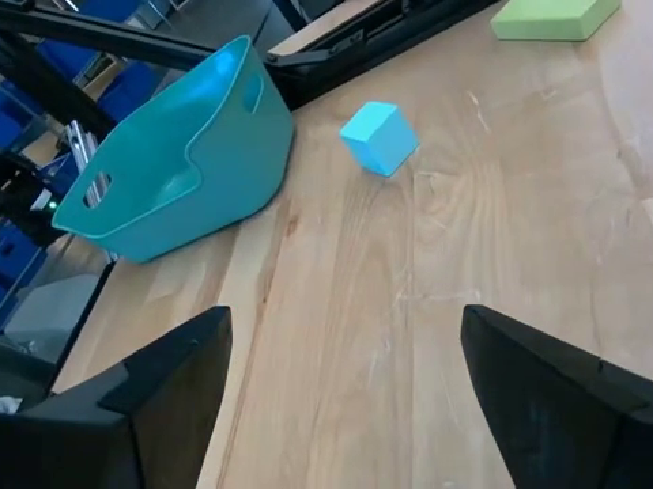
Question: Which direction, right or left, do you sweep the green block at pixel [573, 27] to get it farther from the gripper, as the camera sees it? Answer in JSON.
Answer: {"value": "right"}

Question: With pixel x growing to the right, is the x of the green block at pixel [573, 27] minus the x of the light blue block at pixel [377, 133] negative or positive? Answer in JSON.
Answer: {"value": "positive"}

